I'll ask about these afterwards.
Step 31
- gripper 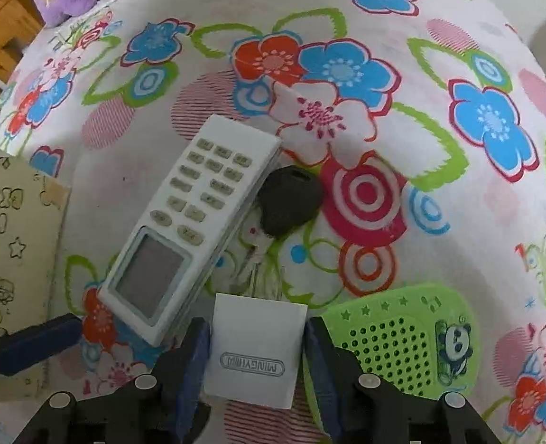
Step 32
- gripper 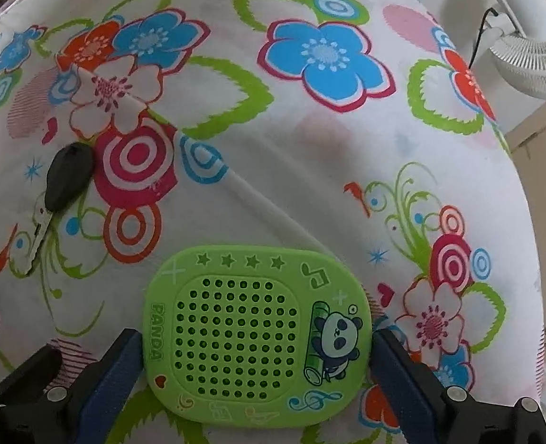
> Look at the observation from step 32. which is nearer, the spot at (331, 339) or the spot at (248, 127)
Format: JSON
{"answer": "spot at (331, 339)"}
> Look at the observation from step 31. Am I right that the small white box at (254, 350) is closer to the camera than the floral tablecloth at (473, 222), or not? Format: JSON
{"answer": true}
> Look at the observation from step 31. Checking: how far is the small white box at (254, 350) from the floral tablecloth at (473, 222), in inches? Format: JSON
{"answer_in": 5.3}
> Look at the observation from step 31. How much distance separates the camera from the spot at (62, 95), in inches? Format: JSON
{"answer_in": 8.9}
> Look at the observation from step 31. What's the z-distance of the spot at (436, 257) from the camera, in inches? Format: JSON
{"answer_in": 5.3}
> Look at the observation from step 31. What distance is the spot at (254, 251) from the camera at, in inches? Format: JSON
{"answer_in": 5.8}
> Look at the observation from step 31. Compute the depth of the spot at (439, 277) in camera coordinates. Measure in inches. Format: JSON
{"answer_in": 5.2}
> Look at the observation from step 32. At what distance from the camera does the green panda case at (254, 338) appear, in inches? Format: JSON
{"answer_in": 4.1}
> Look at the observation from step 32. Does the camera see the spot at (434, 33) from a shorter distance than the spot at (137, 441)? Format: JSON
{"answer": false}
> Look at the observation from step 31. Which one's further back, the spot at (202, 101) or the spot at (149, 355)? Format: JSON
{"answer": "spot at (202, 101)"}
